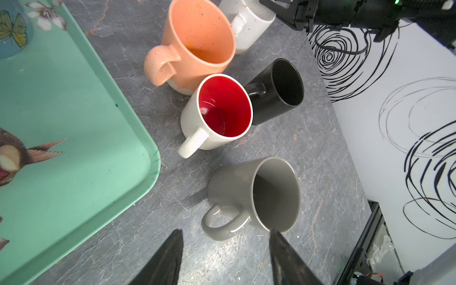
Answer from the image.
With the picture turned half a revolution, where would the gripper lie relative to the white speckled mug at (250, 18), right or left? Right.
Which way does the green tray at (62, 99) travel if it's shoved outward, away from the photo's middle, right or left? Left.
